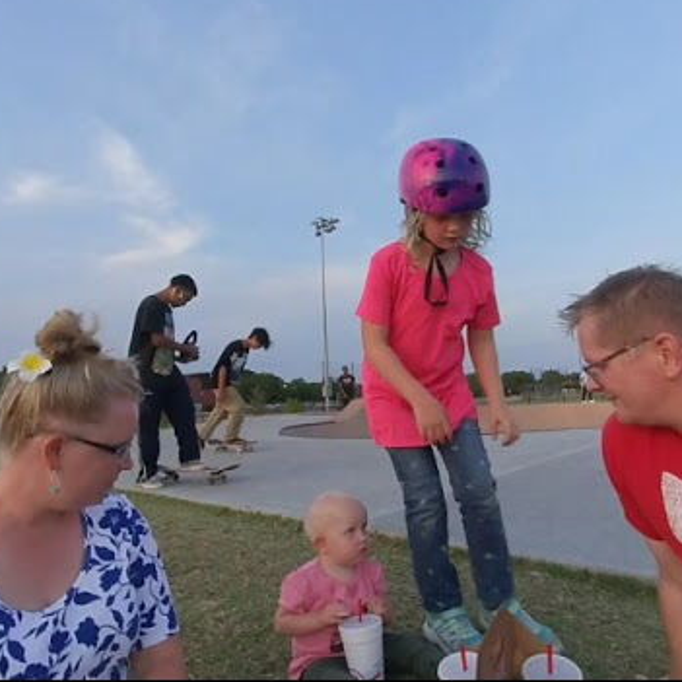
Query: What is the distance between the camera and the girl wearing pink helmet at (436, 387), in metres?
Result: 1.94
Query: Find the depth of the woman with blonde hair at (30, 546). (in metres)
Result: 1.20
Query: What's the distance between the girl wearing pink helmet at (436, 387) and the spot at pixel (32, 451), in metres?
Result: 1.02
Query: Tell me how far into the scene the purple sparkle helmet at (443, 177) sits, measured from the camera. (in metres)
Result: 1.80
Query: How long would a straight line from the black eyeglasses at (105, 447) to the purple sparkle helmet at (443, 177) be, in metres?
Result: 0.99
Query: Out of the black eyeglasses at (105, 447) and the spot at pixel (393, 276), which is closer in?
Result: black eyeglasses at (105, 447)
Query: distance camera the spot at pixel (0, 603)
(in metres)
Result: 1.12
